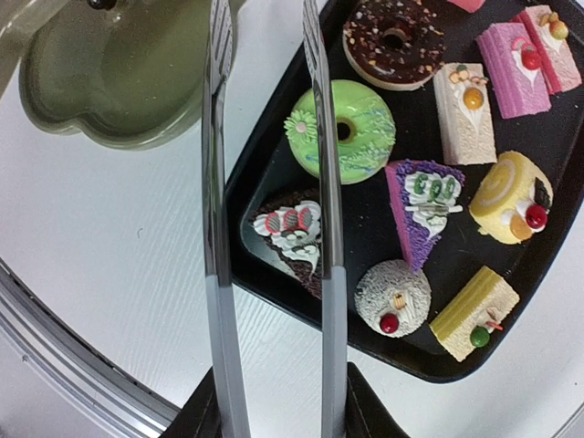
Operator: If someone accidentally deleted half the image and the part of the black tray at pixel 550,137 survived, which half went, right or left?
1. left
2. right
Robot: 1
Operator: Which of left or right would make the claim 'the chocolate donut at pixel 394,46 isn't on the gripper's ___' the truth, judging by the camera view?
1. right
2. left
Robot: 2
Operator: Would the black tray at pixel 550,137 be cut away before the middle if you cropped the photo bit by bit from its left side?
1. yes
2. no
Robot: 2
